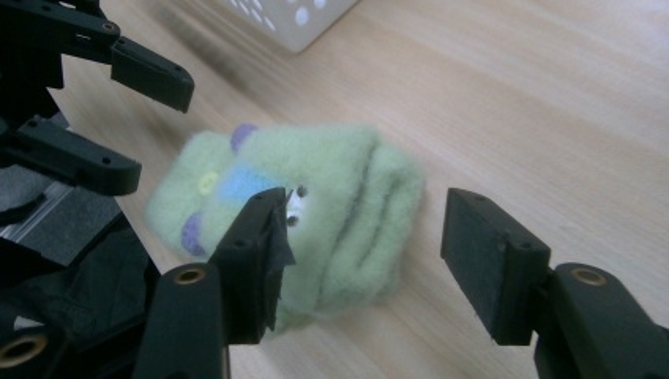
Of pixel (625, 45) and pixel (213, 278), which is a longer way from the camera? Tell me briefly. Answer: When pixel (625, 45) and pixel (213, 278) are compared by camera distance, the farther is pixel (625, 45).
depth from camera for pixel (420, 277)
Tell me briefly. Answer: Pixel (420, 277) has a depth from the camera of 14.4 cm.
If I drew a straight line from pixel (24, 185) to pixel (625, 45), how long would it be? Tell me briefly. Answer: The vector from pixel (24, 185) to pixel (625, 45) has a length of 188.4 cm.
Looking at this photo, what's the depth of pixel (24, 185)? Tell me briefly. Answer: Relative to the camera, pixel (24, 185) sits at a depth of 140.5 cm.
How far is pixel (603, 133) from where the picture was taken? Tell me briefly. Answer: The estimated depth of pixel (603, 133) from the camera is 14.4 cm.
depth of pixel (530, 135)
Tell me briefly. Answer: The range from the camera to pixel (530, 135) is 15.3 cm.
